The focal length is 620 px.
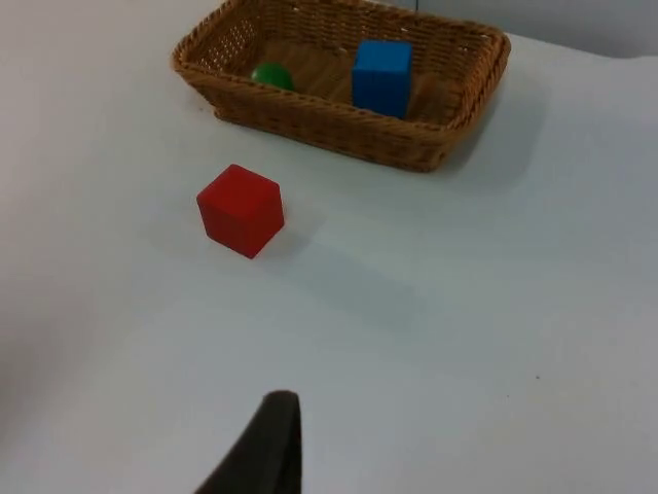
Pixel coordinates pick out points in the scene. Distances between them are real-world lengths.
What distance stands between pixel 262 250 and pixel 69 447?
0.661 feet

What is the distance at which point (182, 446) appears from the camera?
406mm

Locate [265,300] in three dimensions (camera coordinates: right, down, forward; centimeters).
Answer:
(-4.8, 2.7, 48.0)

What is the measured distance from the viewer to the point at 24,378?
442 millimetres

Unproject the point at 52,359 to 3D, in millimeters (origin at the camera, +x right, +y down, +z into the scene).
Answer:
(-196, 68, 452)

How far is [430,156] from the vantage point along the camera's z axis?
1.771 ft

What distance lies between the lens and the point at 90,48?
71.9 cm

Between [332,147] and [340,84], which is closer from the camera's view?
[332,147]

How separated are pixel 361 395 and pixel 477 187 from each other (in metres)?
0.230

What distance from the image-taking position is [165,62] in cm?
69.7

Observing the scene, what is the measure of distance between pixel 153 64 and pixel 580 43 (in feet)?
1.567

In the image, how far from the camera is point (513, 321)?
0.460 meters

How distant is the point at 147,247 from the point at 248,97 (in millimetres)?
160

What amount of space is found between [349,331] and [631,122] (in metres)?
0.361

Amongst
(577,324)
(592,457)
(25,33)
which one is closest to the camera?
(592,457)

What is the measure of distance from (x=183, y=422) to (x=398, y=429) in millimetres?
142

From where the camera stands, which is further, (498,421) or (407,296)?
(407,296)

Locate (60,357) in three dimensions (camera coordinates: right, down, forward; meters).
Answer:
(-0.192, 0.066, 0.453)

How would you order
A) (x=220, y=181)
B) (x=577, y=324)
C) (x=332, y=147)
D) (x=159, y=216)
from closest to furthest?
(x=577, y=324) → (x=220, y=181) → (x=159, y=216) → (x=332, y=147)

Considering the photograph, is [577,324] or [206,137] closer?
[577,324]

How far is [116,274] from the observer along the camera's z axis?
50.2 cm

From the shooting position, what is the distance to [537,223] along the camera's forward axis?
1.717 feet

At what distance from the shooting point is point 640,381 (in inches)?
16.79
